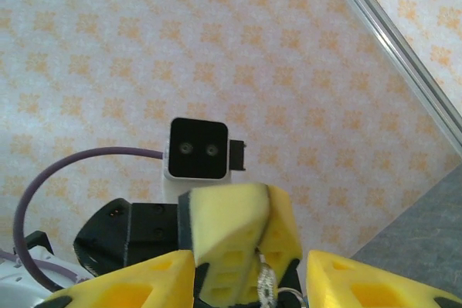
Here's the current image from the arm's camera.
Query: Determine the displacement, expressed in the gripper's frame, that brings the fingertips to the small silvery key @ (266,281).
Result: 0.7 centimetres to the right, then 3.8 centimetres down, then 2.6 centimetres forward
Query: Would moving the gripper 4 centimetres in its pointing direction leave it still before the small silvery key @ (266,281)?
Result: no
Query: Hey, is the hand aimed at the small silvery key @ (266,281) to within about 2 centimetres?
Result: no
